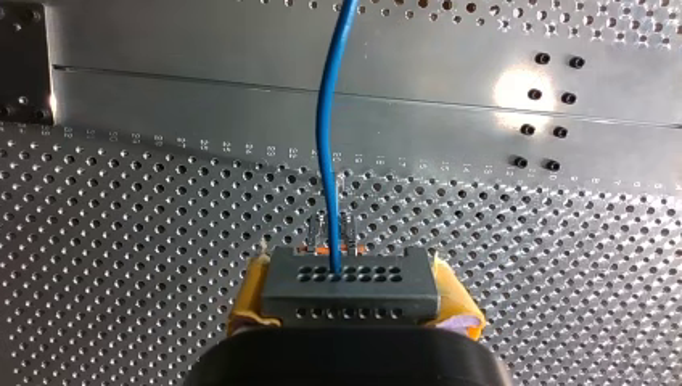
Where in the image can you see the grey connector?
[349, 277]

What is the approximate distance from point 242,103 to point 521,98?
0.805 ft

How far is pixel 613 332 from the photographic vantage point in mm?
499

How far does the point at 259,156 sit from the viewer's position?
0.439 metres

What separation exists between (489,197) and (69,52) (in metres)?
0.389

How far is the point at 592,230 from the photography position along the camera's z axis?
465mm

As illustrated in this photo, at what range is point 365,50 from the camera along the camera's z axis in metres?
0.412

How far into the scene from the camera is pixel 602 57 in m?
0.416

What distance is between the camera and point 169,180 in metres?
0.446

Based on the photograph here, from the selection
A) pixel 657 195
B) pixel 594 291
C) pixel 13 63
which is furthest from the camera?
pixel 594 291

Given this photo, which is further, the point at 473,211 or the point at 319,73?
the point at 473,211

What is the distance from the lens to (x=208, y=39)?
0.408m

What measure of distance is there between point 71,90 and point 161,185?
0.108 metres

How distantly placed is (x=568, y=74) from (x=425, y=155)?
139mm

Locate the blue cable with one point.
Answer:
[325,145]

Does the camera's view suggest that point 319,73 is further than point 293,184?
No

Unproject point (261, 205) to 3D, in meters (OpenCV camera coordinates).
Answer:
(-0.077, -0.001, 0.453)

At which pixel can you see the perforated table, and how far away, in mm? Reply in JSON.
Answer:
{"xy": [145, 242], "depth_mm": 462}

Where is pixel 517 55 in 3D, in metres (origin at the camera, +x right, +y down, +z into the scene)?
(0.148, -0.129, 0.415)

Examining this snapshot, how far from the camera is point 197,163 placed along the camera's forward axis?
44.0 cm
